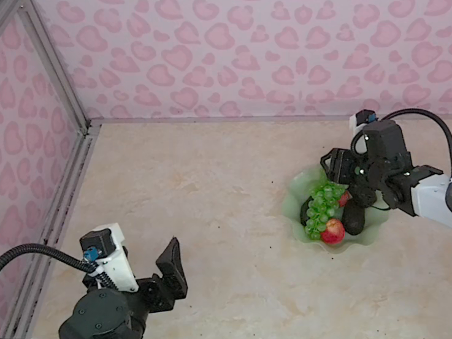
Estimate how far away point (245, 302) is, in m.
0.908
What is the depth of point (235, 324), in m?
0.887
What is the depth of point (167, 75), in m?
1.157
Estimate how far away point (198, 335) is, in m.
0.872
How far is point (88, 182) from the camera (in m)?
1.119
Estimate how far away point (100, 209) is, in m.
1.064
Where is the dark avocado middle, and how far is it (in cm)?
(353, 218), 96.8 cm
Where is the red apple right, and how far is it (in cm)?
(334, 232), 96.1 cm
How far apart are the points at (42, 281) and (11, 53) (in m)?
0.486
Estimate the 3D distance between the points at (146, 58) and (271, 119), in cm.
35.6
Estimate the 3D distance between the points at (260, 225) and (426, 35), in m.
0.587
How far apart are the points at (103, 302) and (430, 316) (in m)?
0.643
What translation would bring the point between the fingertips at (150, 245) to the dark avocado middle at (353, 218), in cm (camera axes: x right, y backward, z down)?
35.3, -27.2, -0.6
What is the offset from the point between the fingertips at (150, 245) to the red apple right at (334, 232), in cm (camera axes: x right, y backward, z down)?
31.2, -26.5, 2.3
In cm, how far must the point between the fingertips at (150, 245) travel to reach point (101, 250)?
14.2
